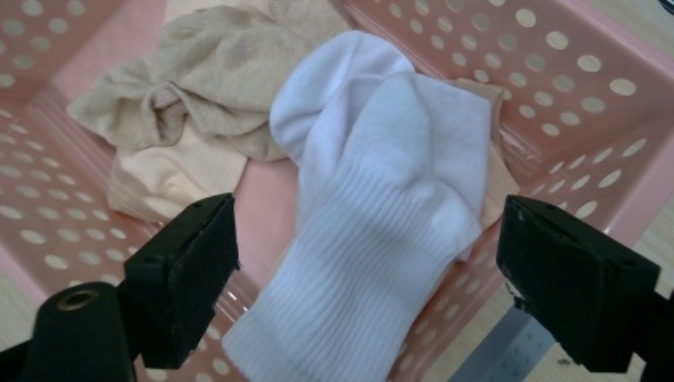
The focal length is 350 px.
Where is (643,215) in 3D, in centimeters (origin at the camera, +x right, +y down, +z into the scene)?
(10.0, 0.8, 11.1)

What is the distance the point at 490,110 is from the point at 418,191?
0.184 ft

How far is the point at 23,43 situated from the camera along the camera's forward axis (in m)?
0.198

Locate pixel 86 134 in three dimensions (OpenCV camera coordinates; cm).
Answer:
(-15.7, -3.5, 21.6)

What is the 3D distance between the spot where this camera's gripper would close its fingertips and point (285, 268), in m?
0.052

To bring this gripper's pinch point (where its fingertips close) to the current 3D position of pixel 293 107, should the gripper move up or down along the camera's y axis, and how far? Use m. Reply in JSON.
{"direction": "up", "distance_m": 0.045}

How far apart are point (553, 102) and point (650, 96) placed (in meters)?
0.038

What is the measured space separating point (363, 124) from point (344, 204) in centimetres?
3.4

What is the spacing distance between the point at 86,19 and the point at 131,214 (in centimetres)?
12.7

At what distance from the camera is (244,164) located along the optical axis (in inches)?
7.94

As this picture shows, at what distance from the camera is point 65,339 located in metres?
0.051

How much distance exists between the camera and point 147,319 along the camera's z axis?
0.208 feet

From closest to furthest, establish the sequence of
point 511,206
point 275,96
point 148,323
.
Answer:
point 148,323, point 511,206, point 275,96

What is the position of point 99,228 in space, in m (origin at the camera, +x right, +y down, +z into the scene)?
(-0.122, 0.019, 0.177)

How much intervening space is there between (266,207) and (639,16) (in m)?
0.250

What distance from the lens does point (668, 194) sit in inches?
4.41

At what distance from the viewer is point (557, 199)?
0.149 metres

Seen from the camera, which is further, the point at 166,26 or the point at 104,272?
the point at 166,26

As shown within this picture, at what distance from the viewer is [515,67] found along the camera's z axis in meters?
0.161

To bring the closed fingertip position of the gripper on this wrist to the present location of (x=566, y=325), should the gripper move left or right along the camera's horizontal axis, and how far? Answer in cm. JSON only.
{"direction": "right", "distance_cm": 3.9}

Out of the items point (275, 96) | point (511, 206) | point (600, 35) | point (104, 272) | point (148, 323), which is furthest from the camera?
point (275, 96)

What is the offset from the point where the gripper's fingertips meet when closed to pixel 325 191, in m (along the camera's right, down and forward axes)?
(-0.014, -0.006, 0.032)

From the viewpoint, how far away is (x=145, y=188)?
20.0 cm

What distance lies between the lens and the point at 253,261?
0.650 ft

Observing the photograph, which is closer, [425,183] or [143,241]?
[425,183]
